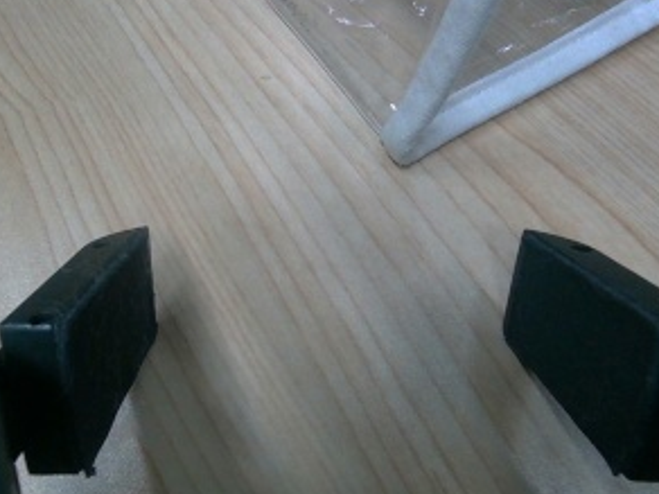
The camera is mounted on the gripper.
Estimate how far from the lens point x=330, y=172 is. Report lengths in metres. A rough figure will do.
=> 0.12
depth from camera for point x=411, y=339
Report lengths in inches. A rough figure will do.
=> 4
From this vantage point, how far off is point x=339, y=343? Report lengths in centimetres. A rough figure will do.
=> 10
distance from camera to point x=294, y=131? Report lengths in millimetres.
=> 129
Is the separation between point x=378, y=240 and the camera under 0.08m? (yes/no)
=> No.
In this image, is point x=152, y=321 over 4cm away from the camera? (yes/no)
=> Yes.
